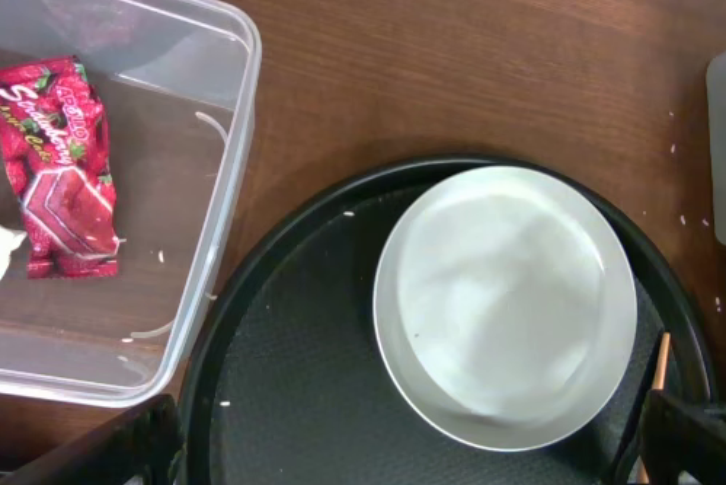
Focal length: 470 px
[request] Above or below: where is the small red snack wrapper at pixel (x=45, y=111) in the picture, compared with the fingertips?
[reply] above
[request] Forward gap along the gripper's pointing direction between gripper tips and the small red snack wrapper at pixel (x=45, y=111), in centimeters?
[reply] 21.2 centimeters
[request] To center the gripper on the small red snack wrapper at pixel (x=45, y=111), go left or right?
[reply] left
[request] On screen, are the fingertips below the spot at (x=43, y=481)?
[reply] no
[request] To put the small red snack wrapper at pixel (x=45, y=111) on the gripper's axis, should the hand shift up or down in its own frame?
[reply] up
